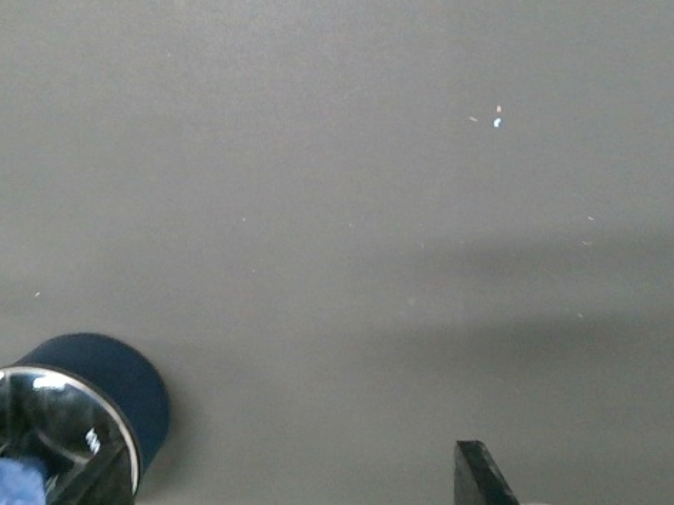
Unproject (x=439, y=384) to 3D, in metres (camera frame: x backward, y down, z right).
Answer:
(-0.511, 0.123, 0.095)

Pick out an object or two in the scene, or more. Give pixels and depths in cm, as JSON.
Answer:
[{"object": "blue pot", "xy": [84, 408], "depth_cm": 45.0}]

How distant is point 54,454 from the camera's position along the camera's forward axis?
18.15 inches

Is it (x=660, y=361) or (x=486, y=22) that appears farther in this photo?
(x=660, y=361)

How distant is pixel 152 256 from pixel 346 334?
19.1cm

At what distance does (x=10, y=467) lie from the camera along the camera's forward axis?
0.426m

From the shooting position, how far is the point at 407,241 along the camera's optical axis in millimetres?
477

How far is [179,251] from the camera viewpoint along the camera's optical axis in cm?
49.7

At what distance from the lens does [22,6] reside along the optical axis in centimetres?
45.2

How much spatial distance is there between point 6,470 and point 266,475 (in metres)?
0.236

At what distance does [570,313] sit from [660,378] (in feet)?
0.344

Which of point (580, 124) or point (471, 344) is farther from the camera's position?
point (471, 344)

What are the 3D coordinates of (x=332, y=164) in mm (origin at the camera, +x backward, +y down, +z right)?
(-465, -73, -4)

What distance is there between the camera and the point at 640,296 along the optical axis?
47.2cm

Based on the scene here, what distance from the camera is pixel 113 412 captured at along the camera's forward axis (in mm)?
449

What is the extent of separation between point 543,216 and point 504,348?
123mm

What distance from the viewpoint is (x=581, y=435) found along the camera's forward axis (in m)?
0.512
